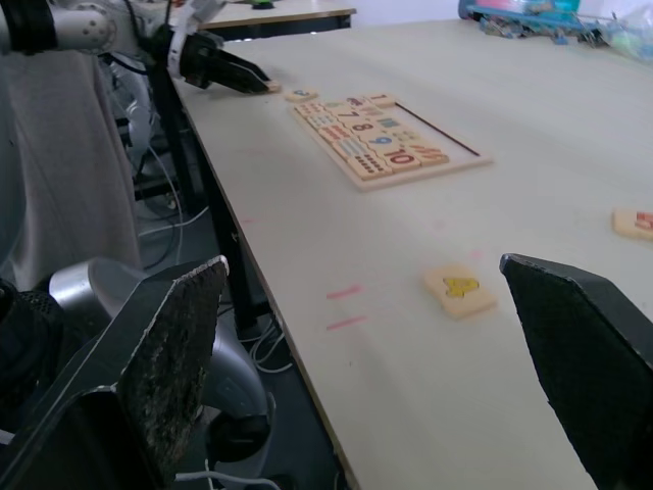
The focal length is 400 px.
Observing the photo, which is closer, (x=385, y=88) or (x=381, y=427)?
(x=381, y=427)

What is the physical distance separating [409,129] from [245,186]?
0.588 ft

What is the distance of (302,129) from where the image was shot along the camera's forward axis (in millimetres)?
422

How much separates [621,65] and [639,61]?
0.120 ft

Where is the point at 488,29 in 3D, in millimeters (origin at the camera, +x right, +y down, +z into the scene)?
(321, -423, 780)

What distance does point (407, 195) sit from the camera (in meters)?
0.31

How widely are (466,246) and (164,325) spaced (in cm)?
22.5

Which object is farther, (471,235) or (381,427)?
(471,235)

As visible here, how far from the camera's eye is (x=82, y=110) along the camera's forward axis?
680 millimetres

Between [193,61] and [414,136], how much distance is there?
0.30m

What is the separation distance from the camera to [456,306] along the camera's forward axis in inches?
8.51

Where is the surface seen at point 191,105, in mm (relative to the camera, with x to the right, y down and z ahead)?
(-165, -169, 488)

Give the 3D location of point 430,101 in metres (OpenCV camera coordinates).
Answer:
(0.124, -0.168, 0.473)

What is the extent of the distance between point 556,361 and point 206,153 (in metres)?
0.36

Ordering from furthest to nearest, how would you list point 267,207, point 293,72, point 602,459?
point 293,72 > point 267,207 > point 602,459

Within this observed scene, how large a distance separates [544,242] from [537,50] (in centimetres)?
55.4

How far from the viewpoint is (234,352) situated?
19.98 inches

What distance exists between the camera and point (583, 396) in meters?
0.07

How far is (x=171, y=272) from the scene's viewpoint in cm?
8.2

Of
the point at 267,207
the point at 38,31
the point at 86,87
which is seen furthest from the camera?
the point at 86,87

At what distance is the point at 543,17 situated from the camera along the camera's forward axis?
74.7 cm

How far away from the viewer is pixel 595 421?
69 mm
